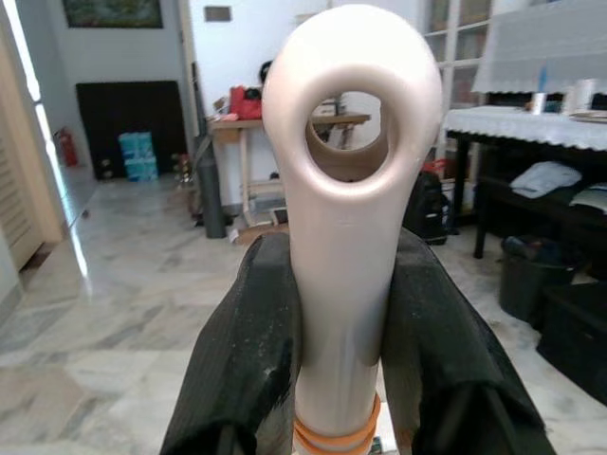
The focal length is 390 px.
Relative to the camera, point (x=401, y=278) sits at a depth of 8 cm.
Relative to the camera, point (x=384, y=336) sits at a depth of 8 cm.
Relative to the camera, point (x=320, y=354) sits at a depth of 8 cm.
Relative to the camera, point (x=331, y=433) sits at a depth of 9 cm.
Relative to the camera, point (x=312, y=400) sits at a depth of 9 cm.
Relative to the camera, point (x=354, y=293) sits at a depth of 7 cm.
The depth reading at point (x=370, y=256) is 7 cm.
